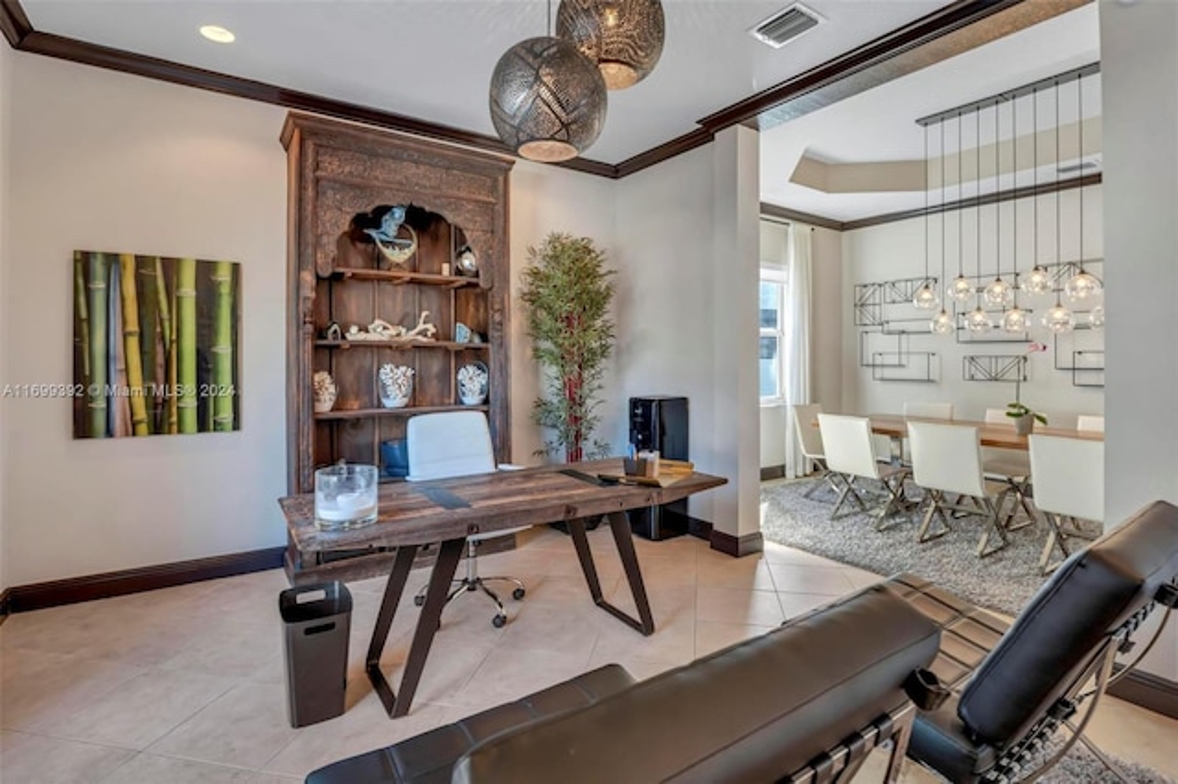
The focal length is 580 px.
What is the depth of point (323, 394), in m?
3.619
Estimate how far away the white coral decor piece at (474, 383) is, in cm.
420.7
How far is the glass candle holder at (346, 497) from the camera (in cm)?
205.1
